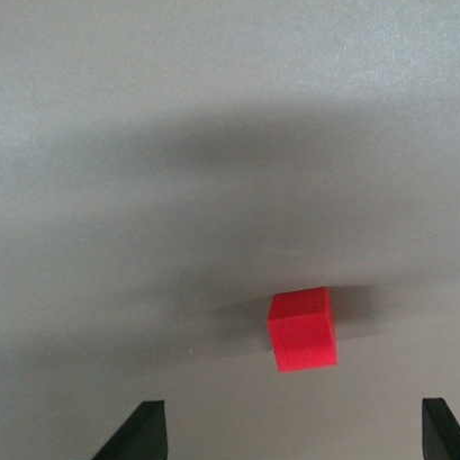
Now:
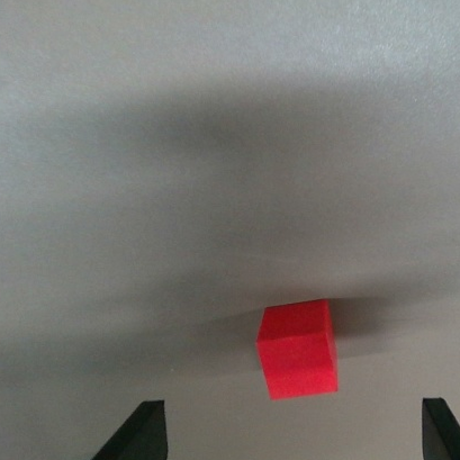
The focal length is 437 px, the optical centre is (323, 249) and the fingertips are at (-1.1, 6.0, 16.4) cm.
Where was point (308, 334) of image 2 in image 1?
[312, 313]
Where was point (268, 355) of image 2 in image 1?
[277, 332]
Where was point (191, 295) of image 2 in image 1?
[206, 286]
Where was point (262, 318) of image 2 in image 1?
[271, 303]
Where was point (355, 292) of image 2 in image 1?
[354, 281]
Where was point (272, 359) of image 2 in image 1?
[281, 335]
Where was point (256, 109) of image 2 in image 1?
[267, 124]
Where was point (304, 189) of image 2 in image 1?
[308, 191]
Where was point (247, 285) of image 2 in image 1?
[258, 274]
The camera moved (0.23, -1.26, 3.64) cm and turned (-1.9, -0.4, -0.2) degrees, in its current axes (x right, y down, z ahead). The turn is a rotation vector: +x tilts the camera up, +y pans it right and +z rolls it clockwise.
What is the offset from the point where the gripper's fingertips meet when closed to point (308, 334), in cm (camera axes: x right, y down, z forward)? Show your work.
Match in image 1: (312, 313)
Lens distortion: small
Corrected for the turn = (312, 313) rotated by (1.9, 0.4, 0.2) degrees = (315, 298)
Shift in y = 298 - 334 = -36 px
Pixels from centre = 298 - 249 = 49 px
Depth = (focal length * move down - pixels from centre * move ahead) / shift = (437 * (-1.26) - 49 * 3.64) / (-36) = (-550.62 - 178.36) / (-36) = -728.98 / (-36) = 20.2 cm
Right of the camera = (x - centre x) * depth / focal length = (308 - 323) * 20.2 / 437 = -0.7 cm
Down from the camera = (y - centre y) * depth / focal length = (334 - 249) * 20.2 / 437 = 3.9 cm
Offset = (right, down, depth) - fingertips = (-0.7, 3.9, 20.2) - (-1.1, 6.0, 16.4) = (0.4, -2.1, 3.8) cm
If I closed now, would that point be between the fingertips? no
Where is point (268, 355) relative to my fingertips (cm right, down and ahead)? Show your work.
Match in image 1: (277, 332)
Lens distortion: small
Corrected for the turn = (277, 332) rotated by (1.9, 0.4, 0.2) degrees = (280, 317)
Shift in y = 317 - 355 = -38 px
Pixels from centre = 317 - 249 = 68 px
Depth = (focal length * move down - pixels from centre * move ahead) / shift = (437 * (-1.26) - 68 * 3.64) / (-38) = (-550.62 - 247.52) / (-38) = -798.14 / (-38) = 21.0 cm
Right of the camera = (x - centre x) * depth / focal length = (268 - 323) * 21.0 / 437 = -2.6 cm
Down from the camera = (y - centre y) * depth / focal length = (355 - 249) * 21.0 / 437 = 5.1 cm
Offset = (right, down, depth) - fingertips = (-2.6, 5.1, 21.0) - (-1.1, 6.0, 16.4) = (-1.5, -0.9, 4.6) cm
If I closed now, would that point be between the fingertips? no
